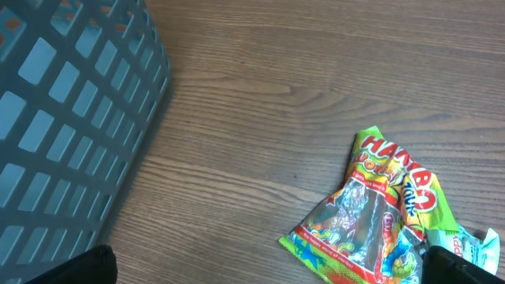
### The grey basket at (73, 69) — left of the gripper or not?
yep

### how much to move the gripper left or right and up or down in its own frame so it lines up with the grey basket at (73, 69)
left: 13.1 cm / up: 4.0 cm

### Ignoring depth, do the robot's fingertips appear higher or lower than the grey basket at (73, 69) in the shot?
lower

